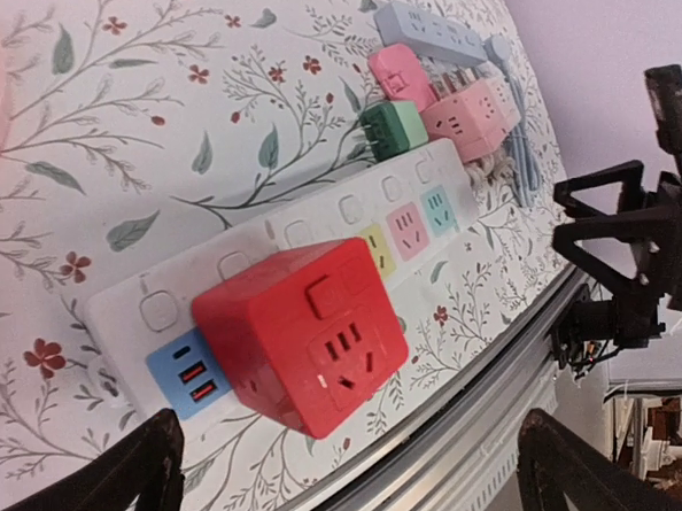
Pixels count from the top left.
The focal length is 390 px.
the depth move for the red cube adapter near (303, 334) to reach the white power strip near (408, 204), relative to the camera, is farther
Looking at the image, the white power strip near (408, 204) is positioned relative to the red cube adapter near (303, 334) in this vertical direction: up.
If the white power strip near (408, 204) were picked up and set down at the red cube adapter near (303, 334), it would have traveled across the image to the left.
